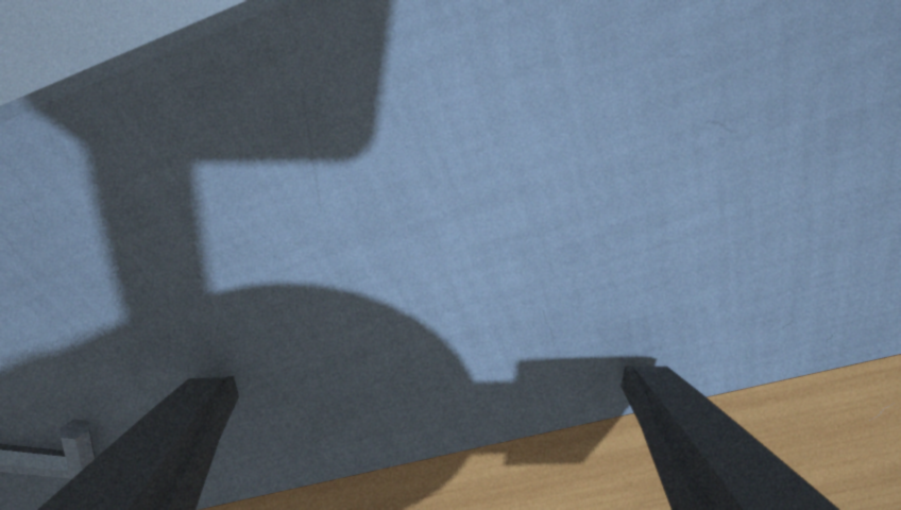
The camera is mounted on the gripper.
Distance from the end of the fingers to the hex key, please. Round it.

Distance is 0.08 meters.

